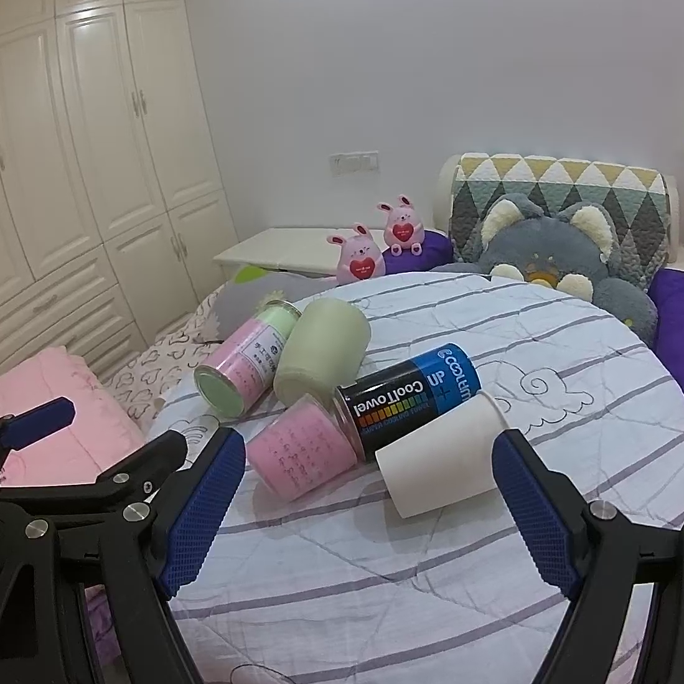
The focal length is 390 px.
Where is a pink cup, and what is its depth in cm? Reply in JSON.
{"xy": [299, 451], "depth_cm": 26.3}
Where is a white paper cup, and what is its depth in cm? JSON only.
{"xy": [437, 465], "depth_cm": 23.3}
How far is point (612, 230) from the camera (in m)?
0.81
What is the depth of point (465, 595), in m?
0.19
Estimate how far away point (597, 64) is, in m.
0.77
